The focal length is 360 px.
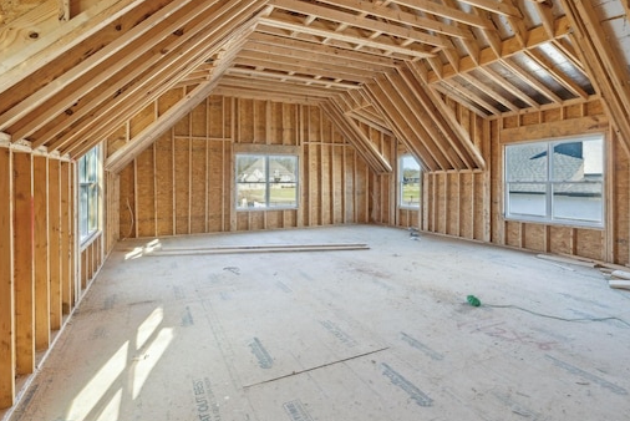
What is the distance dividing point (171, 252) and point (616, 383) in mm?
6877

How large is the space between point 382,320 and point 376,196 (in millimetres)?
8720

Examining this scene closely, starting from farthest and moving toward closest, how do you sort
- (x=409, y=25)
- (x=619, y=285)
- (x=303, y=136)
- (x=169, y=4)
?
(x=303, y=136) → (x=409, y=25) → (x=619, y=285) → (x=169, y=4)

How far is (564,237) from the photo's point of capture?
21.8ft

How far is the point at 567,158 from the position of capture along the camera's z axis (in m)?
6.60

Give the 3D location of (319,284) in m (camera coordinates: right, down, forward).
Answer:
(0.07, 1.03, 5.09)

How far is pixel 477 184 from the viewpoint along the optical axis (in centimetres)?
843

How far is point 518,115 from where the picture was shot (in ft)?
23.9

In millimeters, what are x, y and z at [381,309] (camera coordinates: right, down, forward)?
(753, 1101, 4051)

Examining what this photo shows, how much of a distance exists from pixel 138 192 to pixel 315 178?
496cm

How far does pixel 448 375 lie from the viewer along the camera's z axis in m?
2.64

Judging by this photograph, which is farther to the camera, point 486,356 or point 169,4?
point 486,356

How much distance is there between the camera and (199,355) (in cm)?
306

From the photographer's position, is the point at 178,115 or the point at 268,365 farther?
the point at 178,115

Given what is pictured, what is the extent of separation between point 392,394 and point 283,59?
21.0 ft

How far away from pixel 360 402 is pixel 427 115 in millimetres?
6965

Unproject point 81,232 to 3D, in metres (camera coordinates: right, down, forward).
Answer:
(-3.10, 0.28, 5.00)

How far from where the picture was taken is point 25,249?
286 cm

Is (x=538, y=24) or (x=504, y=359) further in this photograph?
(x=538, y=24)

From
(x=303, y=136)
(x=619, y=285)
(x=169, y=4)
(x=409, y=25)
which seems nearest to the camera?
(x=169, y=4)

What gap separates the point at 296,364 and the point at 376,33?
5084mm

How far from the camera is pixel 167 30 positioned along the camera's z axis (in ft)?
8.24

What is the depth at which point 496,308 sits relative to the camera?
13.1ft
